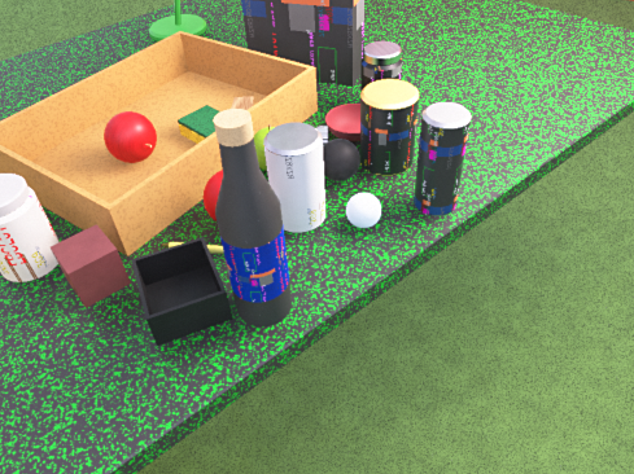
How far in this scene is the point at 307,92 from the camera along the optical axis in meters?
0.84

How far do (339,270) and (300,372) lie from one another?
3.017 ft

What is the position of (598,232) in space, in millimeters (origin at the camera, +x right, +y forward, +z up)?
(933, 1817, 15)

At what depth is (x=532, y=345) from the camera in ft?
4.94

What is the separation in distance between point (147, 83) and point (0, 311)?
0.49 m

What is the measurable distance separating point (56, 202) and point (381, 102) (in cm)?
43.6

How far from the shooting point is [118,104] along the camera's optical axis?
2.957ft

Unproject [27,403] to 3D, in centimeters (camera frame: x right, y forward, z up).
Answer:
(-27.6, 50.6, -15.9)

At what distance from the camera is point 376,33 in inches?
42.95

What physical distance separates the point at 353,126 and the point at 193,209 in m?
0.28

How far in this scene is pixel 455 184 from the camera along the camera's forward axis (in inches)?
25.31

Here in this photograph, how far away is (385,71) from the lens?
790 millimetres

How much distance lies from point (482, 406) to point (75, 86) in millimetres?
1174

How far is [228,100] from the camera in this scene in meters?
0.91

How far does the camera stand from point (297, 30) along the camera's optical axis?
2.945 feet

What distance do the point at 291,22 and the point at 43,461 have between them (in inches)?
28.65

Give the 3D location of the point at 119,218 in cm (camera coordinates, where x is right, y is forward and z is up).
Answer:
(-22.8, 61.4, 2.2)

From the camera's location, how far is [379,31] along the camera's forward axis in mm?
1095
